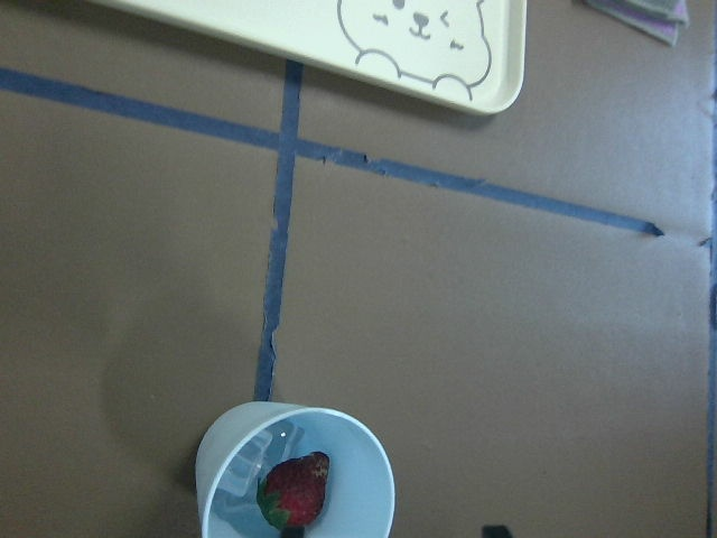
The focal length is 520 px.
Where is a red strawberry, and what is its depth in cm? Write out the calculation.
Position in the image: (289, 495)
Opposite edges: (259, 504), (325, 484)
Size in pixels = sqrt((325 - 259)**2 + (504 - 484)**2) = 69 px
Real size ~ 3.5 cm
Depth = focal length * real size / size in pixels = 520 * 3.5 / 69 = 26.4 cm
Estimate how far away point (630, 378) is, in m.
0.40
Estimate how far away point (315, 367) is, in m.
0.29
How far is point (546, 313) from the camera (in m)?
0.36
